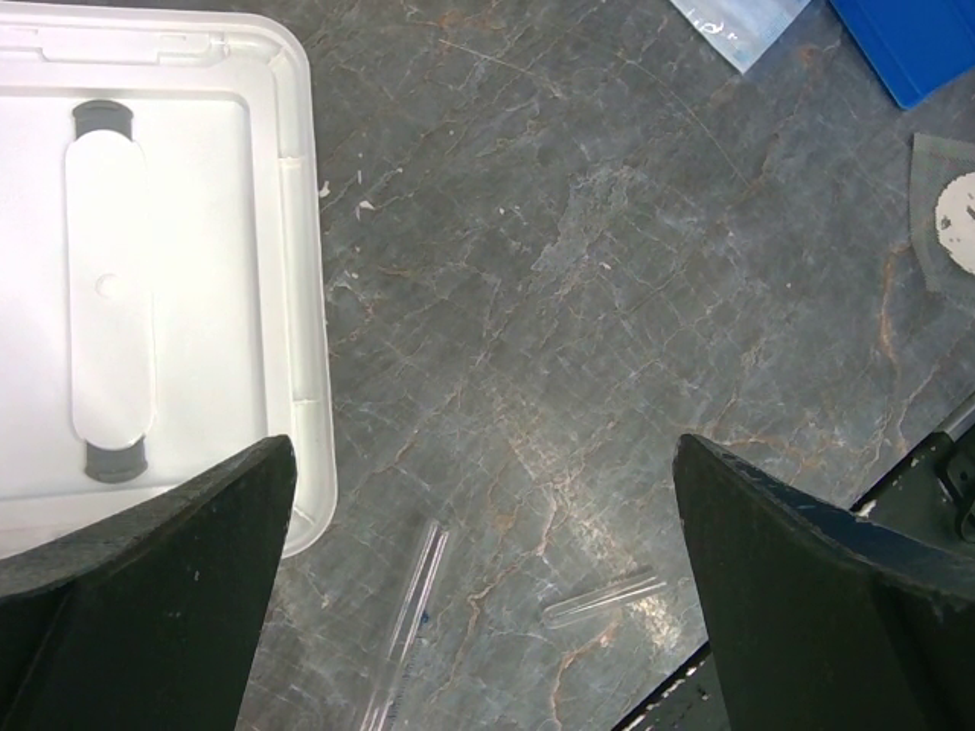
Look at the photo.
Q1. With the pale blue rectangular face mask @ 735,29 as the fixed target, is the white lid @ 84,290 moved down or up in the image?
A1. up

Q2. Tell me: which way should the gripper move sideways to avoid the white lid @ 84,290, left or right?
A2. right

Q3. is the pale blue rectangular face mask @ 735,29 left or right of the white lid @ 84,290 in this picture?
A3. right

